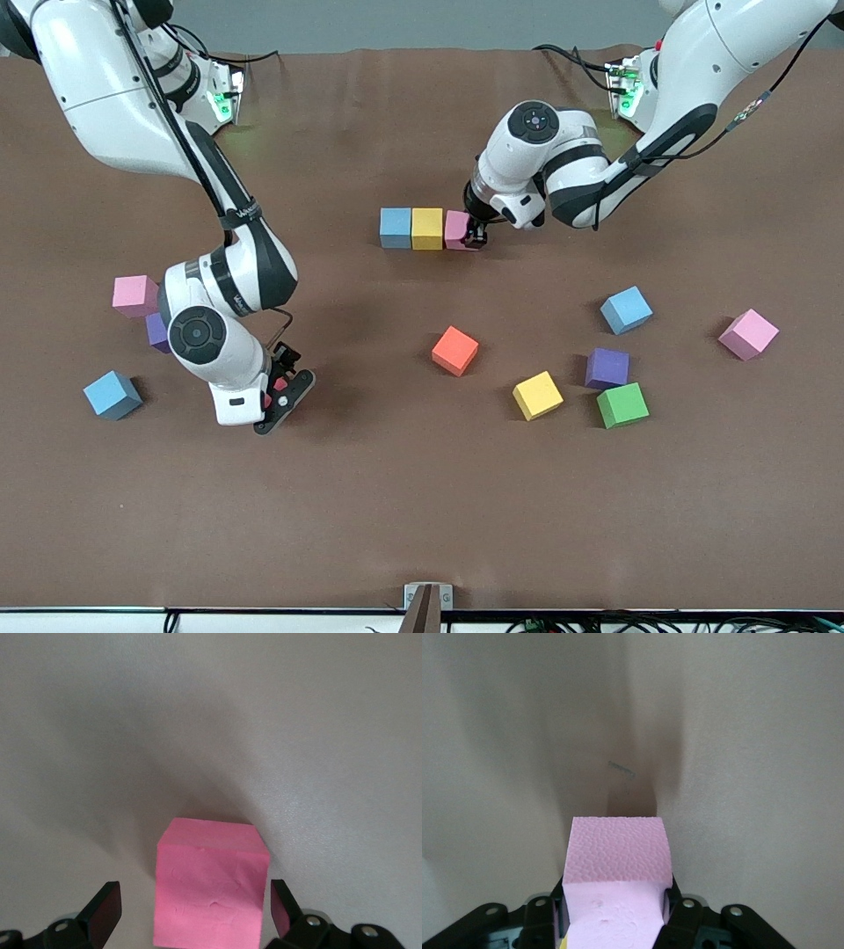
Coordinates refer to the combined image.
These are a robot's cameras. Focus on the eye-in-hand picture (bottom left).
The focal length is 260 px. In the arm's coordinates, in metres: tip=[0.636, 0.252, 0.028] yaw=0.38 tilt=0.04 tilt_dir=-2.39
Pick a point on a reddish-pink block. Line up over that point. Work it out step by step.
Reddish-pink block: at (211, 897)
Spot straight below the gripper: (196, 885)
Error right in the image ≈ 0.011 m
Error up in the image ≈ 0.009 m (measured in the arm's xy plane; from this camera angle, the point appears below the landing spot)
Image right, in the arm's axes = (cos(yaw), sin(yaw)) = (cos(0.38), sin(0.38)) = (0.929, 0.371)
Image up, in the arm's axes = (-sin(yaw), cos(yaw)) = (-0.371, 0.929)
Move = error right × image right + error up × image up = 0.011 × (0.929, 0.371) + 0.009 × (-0.371, 0.929) = (0.007, 0.012) m
New position = tip + move = (0.636, 0.252) + (0.007, 0.012) = (0.643, 0.264) m
Length of the move = √(0.007² + 0.012²) = 0.014 m
Lined up before the move (within 0.02 m)? 0.014 < 0.02, so yes
